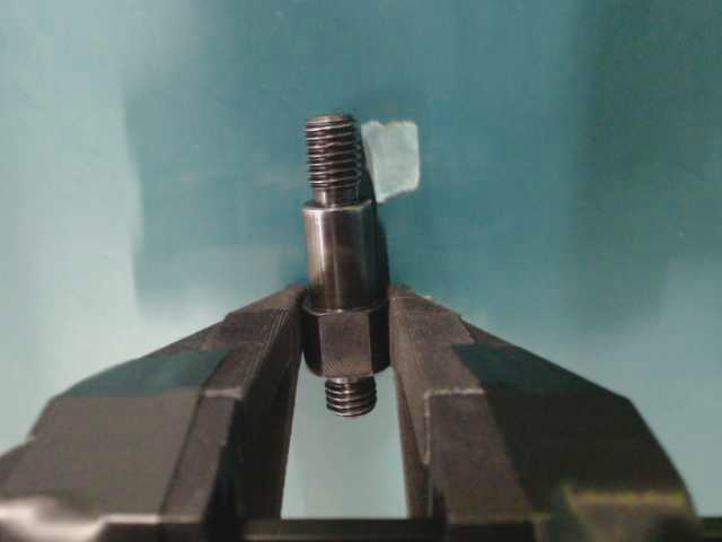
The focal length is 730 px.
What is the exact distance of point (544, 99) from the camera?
15.3 centimetres

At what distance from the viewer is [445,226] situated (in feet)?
0.53

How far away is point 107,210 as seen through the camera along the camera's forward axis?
16.5 cm

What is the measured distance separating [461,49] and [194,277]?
7.7 cm

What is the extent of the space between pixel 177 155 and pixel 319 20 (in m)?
0.04

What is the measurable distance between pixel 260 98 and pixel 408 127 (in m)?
0.03

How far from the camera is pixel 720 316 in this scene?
0.549 ft

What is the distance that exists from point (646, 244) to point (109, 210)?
0.394 ft

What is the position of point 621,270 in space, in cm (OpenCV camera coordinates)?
(5.9, -0.2, 16.4)

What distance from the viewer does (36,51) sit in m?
0.15

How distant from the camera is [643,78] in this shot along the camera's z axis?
151mm

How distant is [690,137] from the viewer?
0.507 feet

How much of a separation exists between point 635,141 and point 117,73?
11.1cm

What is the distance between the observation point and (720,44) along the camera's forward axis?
14.8cm

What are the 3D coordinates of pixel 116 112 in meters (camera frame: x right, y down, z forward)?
(-0.052, -0.037, 0.158)

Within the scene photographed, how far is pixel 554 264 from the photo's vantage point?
16.4 cm

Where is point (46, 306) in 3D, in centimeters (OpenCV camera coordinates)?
(-7.4, 0.6, 17.4)

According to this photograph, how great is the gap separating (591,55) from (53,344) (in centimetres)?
13.9
